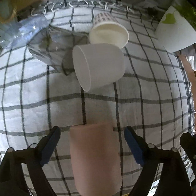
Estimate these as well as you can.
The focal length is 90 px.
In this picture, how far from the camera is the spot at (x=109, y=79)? Close to 125 millimeters.
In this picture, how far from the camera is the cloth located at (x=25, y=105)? Close to 134 millimeters.
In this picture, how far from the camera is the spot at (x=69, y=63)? Close to 141 millimeters.
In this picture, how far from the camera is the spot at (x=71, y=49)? Close to 114 millimeters.
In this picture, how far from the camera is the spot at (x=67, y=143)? Close to 140 millimeters.
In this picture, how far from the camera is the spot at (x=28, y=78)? Close to 143 millimeters.
